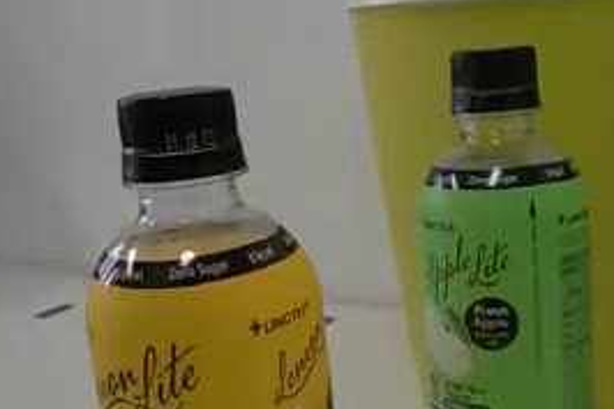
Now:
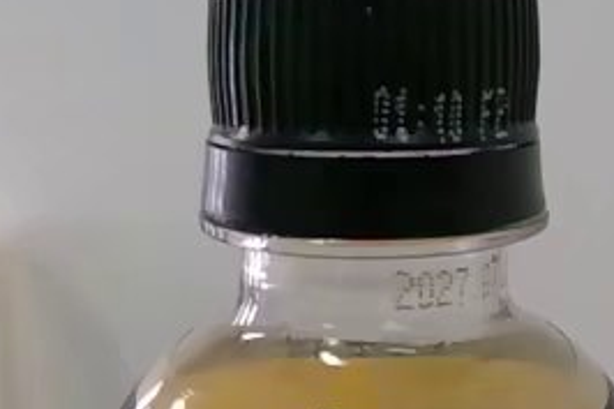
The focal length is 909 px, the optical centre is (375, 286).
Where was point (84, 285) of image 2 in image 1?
out of view
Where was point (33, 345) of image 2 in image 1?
out of view
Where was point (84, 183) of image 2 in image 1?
out of view
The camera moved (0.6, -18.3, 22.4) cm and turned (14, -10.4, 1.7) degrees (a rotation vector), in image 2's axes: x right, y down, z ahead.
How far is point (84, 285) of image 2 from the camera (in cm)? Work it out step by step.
In image 1: out of view, so can't triangulate
Estimated depth ≈ 74.2 cm
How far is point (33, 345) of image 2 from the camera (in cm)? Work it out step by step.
In image 1: out of view, so can't triangulate
Estimated depth ≈ 80.0 cm
